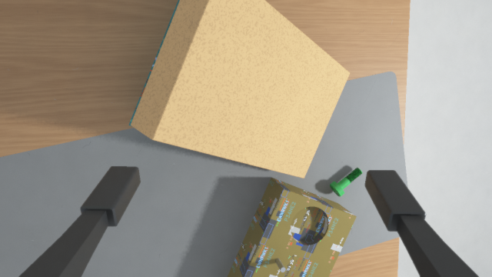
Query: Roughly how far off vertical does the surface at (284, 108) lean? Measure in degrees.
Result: 57
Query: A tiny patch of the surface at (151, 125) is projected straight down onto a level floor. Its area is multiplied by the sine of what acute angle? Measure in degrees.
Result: 33
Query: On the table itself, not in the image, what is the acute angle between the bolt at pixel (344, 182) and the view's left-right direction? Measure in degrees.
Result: 37
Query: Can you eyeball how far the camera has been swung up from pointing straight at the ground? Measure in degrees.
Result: 16
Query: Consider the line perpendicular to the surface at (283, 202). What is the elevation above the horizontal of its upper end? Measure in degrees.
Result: 89
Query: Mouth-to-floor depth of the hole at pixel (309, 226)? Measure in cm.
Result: 1.2
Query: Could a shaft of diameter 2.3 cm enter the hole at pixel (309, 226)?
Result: Yep
